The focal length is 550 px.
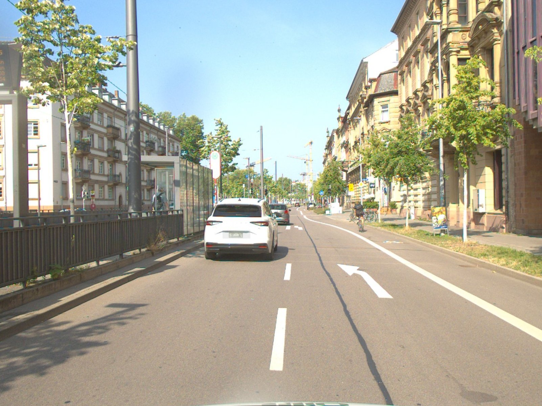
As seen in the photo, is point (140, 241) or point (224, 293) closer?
point (224, 293)

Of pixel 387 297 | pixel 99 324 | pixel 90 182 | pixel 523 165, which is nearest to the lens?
pixel 99 324

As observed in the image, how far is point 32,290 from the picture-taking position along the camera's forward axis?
7651 mm

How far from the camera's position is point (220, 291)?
31.2 ft

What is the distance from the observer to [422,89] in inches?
1489

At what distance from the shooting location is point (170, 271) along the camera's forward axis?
12.0 metres

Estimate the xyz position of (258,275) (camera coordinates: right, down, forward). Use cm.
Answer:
(-27, 146, 1160)

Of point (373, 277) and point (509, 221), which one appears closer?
point (373, 277)

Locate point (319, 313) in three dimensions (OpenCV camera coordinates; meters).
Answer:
(0.67, 1.45, 7.48)

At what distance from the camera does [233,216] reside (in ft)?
43.9

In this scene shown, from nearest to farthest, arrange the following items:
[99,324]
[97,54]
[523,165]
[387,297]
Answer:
[99,324]
[387,297]
[97,54]
[523,165]

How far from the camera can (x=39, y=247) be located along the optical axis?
819cm

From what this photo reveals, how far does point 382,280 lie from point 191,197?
11.1 meters

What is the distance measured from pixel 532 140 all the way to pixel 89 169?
59693mm

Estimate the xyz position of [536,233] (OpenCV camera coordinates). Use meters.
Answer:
(10.33, 1.14, 21.16)

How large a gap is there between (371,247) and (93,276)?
11430mm

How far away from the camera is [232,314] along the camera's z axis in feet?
24.5

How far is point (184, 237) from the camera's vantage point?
1931 cm

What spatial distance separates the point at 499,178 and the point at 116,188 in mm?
64392

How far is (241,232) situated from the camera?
13.2 m

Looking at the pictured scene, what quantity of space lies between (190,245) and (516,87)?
12240mm

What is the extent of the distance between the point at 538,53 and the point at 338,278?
552 centimetres

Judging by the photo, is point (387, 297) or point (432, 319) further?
point (387, 297)
